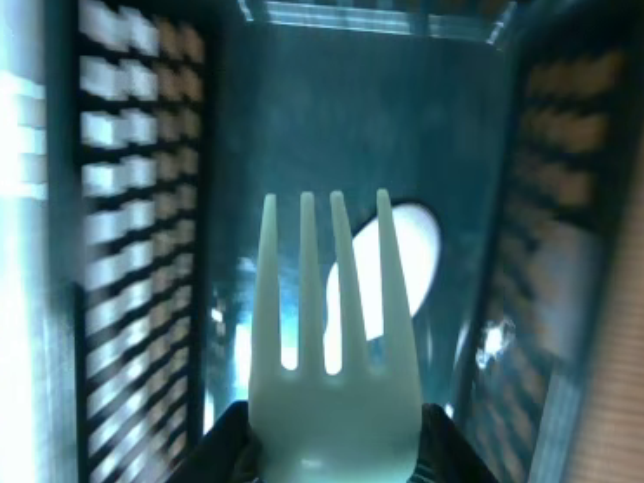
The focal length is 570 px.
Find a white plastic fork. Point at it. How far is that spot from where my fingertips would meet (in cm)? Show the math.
Where the fingertips would meet: pixel (330, 448), depth ≈ 9.5 cm
White plastic fork: pixel (334, 423), depth ≈ 8.7 cm
Forward = object depth − fingertip depth = 8.7 − 9.5 = -0.8 cm
Right of the fingertips ≈ 0.1 cm
Down from the fingertips ≈ -0.7 cm
Distance = √(forward² + right² + down²) = √((-0.8)² + 0.1² + (-0.7)²) = 1.1 cm
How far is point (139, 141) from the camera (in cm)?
15.7
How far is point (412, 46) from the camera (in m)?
0.191
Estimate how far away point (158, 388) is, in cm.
19.4
